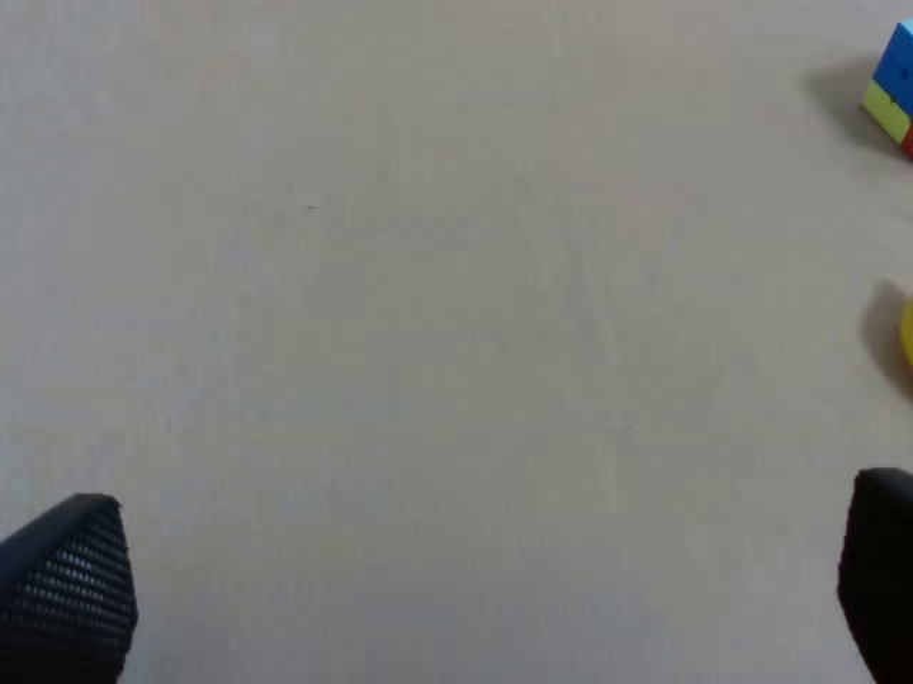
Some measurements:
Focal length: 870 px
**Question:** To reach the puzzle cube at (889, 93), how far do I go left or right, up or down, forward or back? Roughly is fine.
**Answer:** Roughly 23 cm to the right, 1 cm up and 38 cm forward.

